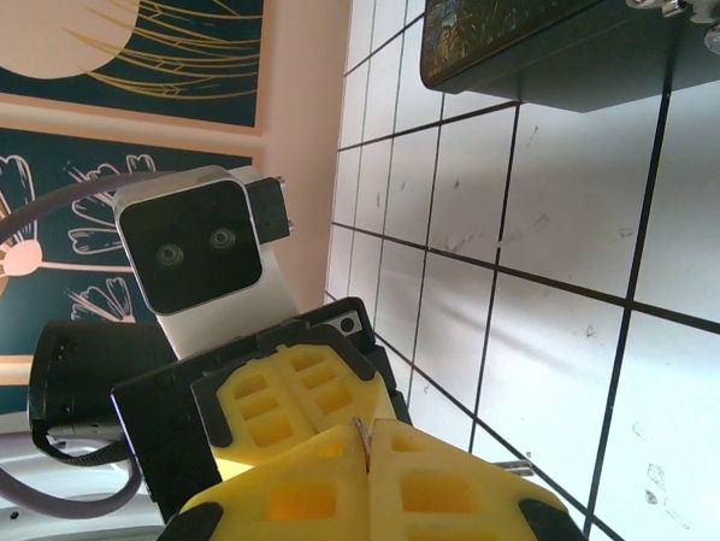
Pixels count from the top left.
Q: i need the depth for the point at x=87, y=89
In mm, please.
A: Around 625 millimetres.
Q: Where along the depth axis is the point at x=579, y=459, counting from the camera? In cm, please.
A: Around 22.5 centimetres.
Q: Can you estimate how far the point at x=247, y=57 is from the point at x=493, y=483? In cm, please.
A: Around 71.8 centimetres.
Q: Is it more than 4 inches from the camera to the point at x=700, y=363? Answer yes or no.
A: Yes.
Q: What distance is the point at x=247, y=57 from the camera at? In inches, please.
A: Around 26.6 inches.
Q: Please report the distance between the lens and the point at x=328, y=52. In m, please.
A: Around 0.703 metres.
